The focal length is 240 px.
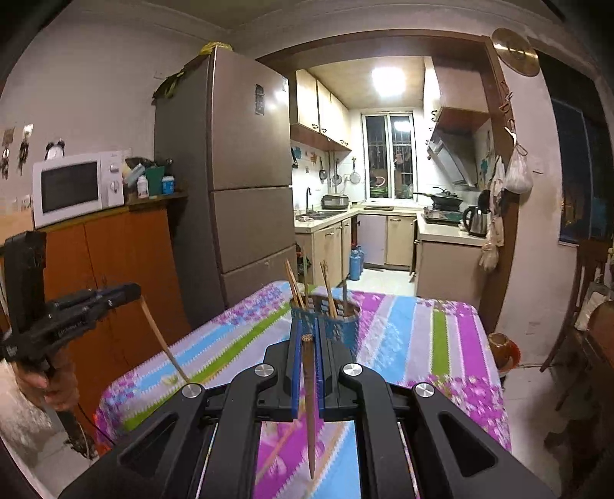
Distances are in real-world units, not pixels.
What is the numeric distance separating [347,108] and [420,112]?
109.7 cm

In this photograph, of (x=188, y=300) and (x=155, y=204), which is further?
(x=188, y=300)

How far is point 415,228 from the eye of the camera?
8.688ft

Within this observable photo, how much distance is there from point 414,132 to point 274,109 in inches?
106.20

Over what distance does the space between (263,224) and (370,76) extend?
2150mm

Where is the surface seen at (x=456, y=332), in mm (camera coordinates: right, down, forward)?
(406, 192, 525)

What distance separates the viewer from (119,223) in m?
0.718

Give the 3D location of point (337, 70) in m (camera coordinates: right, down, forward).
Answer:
(0.322, -1.924, 1.782)

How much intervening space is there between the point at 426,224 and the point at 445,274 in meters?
0.539

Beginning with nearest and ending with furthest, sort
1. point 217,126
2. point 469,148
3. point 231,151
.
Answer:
1. point 217,126
2. point 231,151
3. point 469,148

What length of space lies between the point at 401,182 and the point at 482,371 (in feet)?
10.970

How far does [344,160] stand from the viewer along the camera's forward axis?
3282 mm

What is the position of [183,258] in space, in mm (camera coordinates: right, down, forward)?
(-628, -14, 1102)

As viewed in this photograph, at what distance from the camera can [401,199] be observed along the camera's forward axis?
3262 mm

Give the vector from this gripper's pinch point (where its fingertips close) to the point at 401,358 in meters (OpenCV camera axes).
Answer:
(0.214, 0.180, 0.338)

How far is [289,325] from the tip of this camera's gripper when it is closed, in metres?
0.532

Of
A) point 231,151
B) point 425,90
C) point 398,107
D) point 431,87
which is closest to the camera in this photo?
point 231,151

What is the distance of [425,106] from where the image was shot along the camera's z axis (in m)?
2.193

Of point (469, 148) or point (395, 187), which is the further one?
point (395, 187)

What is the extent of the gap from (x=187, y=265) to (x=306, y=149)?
7.429 feet

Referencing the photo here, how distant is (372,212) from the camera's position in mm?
2947

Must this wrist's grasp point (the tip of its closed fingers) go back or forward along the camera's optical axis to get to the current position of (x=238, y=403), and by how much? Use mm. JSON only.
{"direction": "back", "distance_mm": 68}

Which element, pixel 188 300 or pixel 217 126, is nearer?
pixel 217 126

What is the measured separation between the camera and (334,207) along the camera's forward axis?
3180 mm

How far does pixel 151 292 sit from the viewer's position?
0.880 metres

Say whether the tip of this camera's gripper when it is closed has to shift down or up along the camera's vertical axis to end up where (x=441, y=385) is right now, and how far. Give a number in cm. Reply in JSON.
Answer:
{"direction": "down", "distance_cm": 20.8}

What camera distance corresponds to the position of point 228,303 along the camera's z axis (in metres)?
1.002
